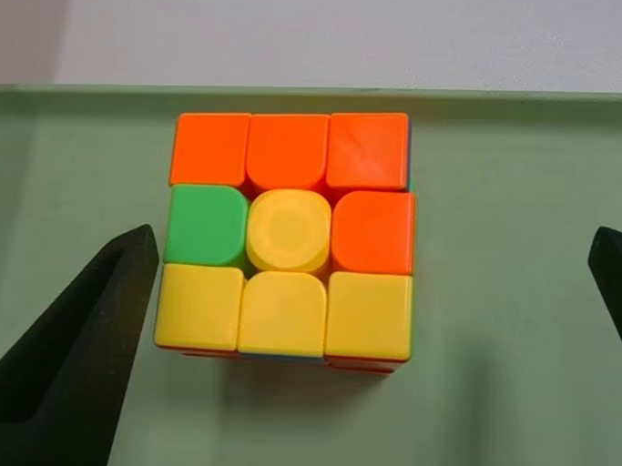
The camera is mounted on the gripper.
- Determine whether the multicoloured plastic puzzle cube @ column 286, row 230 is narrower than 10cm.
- Yes
